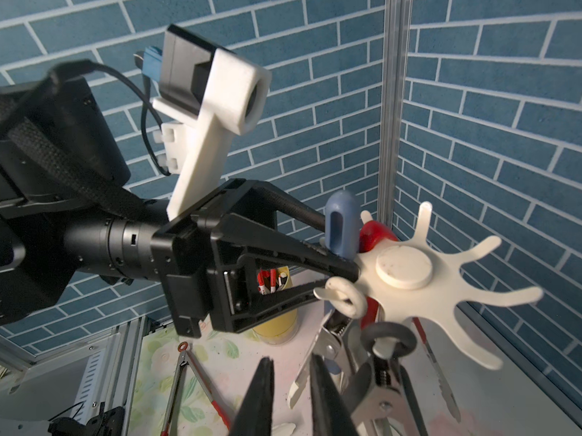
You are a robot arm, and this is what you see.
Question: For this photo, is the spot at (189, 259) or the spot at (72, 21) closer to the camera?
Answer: the spot at (189, 259)

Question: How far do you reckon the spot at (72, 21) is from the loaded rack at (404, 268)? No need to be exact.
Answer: 51 cm

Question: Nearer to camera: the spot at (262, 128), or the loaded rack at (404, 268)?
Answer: the loaded rack at (404, 268)

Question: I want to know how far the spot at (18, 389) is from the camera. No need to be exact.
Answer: 55 cm

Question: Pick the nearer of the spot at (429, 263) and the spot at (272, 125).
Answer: the spot at (429, 263)

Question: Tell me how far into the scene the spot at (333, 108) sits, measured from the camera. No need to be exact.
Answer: 55 cm

